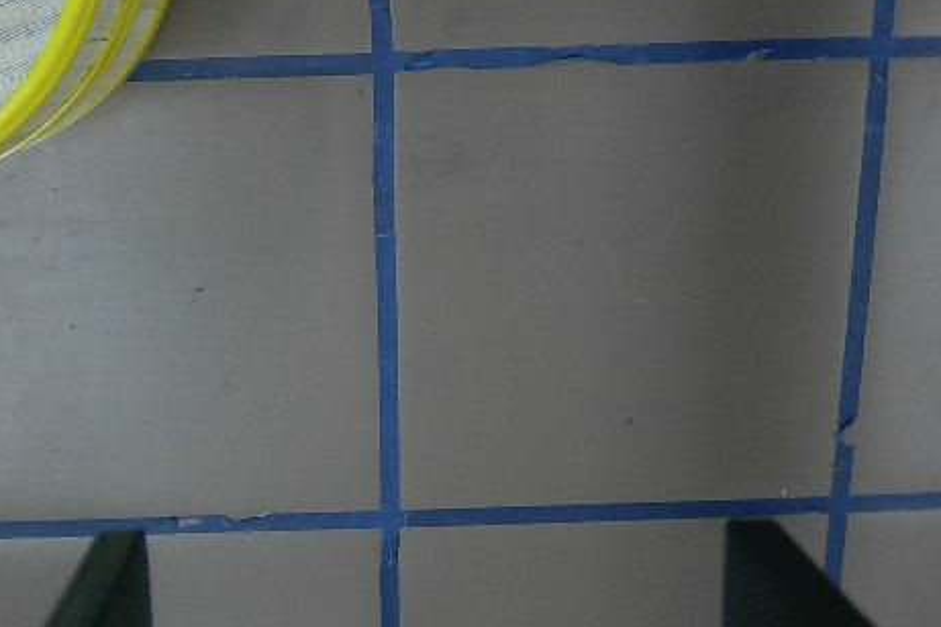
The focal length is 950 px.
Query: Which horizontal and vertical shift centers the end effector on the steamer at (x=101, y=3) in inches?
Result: left: 4.1 inches; up: 4.3 inches
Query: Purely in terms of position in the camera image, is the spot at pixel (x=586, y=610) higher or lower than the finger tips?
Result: lower
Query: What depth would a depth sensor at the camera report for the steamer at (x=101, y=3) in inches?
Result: 13.4 inches
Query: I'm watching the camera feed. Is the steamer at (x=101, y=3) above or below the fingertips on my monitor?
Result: above
